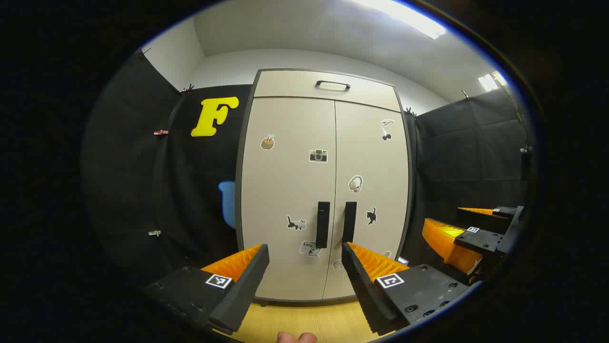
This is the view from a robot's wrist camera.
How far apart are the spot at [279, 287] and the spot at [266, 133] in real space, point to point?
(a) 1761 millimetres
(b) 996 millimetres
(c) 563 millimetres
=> c
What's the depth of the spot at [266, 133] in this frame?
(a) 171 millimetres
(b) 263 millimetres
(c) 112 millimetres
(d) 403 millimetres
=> d
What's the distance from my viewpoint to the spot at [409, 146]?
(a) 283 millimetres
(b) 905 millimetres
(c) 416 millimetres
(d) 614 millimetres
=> c
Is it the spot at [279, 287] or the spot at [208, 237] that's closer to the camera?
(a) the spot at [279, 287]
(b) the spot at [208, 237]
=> a
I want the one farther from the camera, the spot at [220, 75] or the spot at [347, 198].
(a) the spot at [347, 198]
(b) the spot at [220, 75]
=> b
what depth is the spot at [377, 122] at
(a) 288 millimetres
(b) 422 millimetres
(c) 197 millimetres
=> b
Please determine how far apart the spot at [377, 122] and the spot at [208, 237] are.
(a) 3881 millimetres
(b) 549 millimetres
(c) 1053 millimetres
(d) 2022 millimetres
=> c
